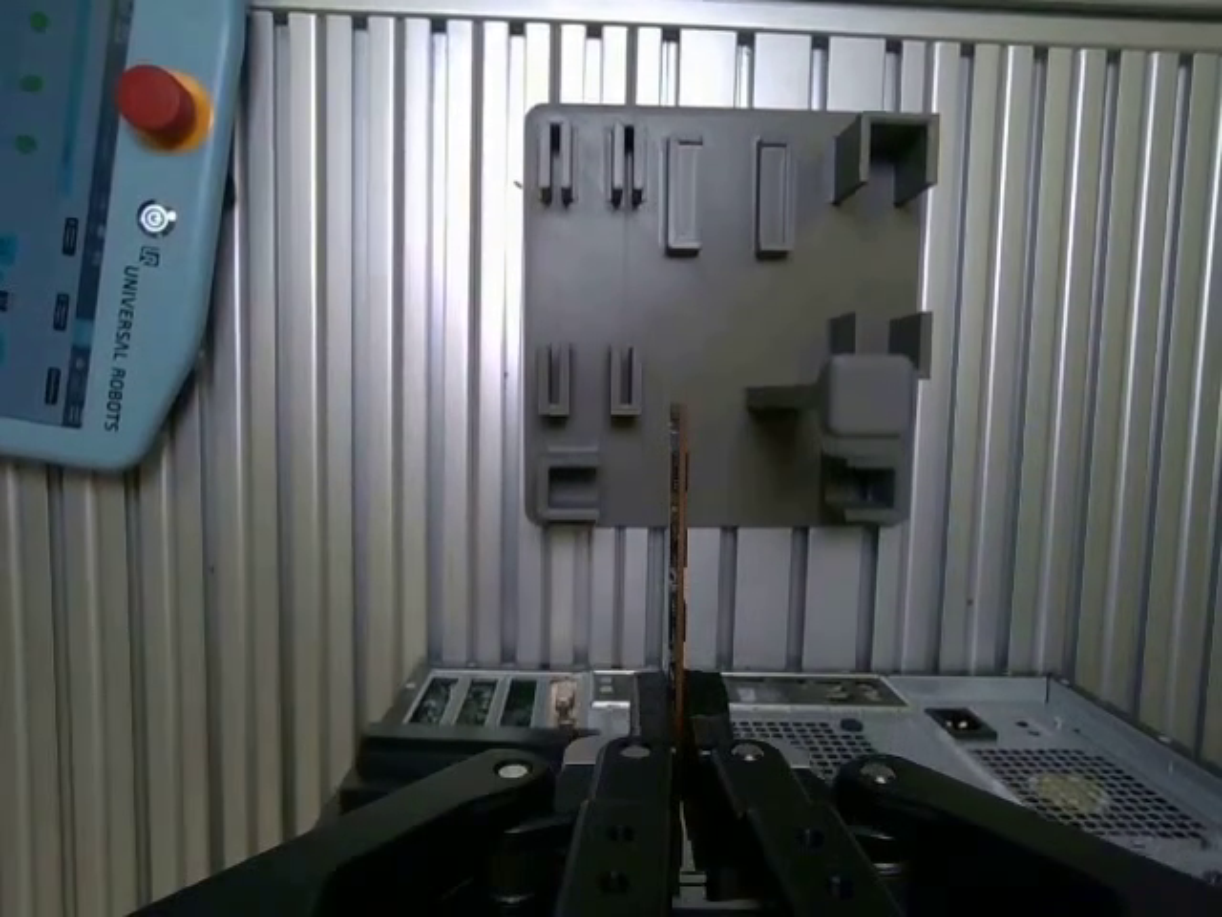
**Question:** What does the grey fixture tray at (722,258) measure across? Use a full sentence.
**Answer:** Edge to edge, the grey fixture tray at (722,258) spans 198 mm.

